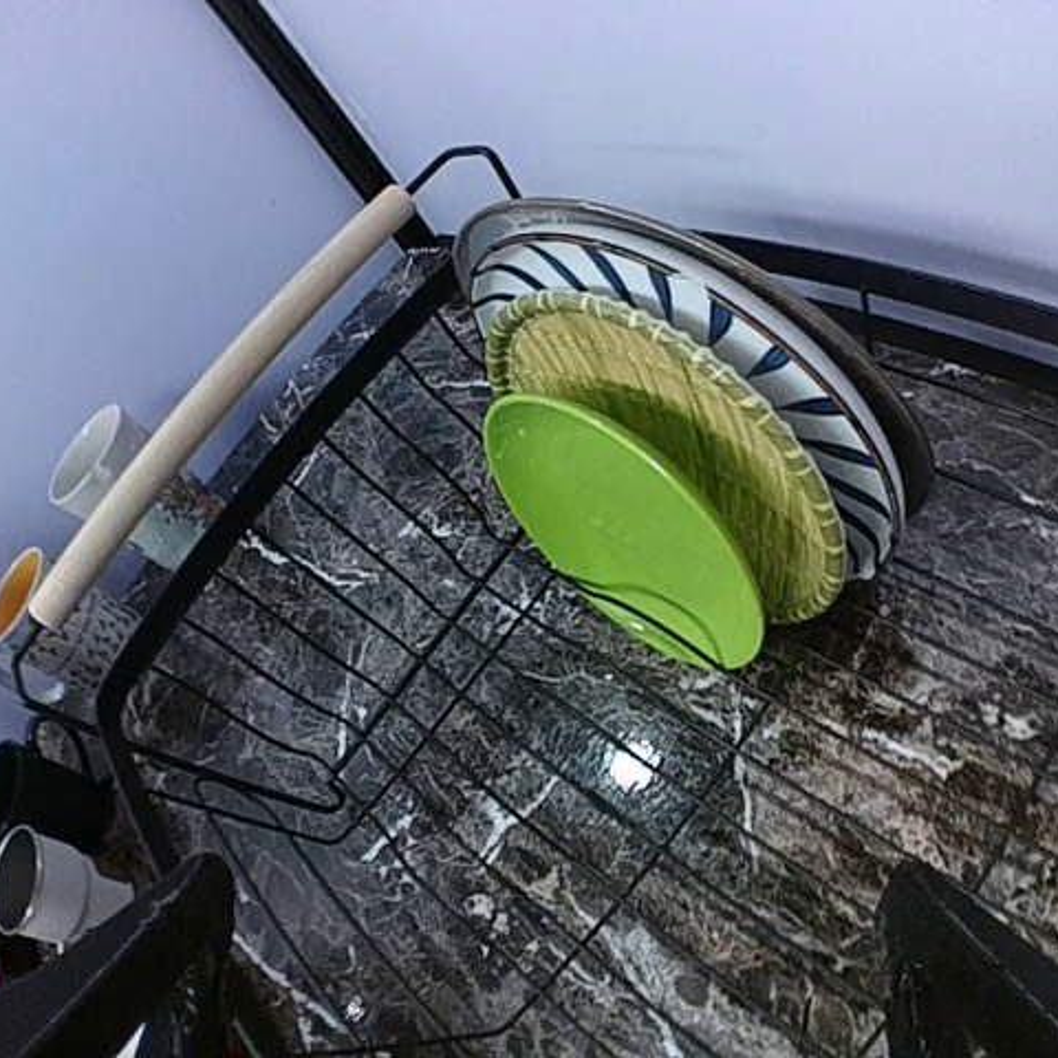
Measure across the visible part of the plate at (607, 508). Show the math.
Actual span ≈ 14.6 cm
Opposite edges: (499, 400), (754, 655)
Apparent span = √((754 − 499)² + (655 − 400)²) = 361 px
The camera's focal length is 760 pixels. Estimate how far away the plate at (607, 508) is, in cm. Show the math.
Distance = focal length × actual span / apparent span = 760 × 14.6 / 361 = 30.7 cm
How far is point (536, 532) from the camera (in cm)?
37.4
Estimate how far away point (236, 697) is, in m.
0.484
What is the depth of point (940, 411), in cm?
35.9
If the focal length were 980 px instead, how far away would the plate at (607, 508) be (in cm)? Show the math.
Distance = focal length × actual span / apparent span = 980 × 14.6 / 361 = 39.6 cm
